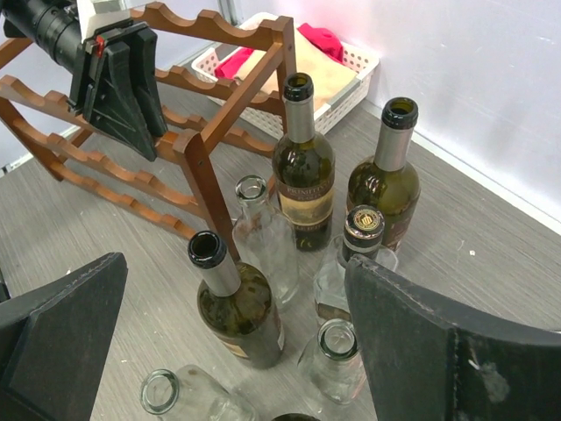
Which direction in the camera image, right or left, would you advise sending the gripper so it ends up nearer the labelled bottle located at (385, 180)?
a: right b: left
a: right
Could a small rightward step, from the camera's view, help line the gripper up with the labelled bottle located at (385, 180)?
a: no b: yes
b: yes
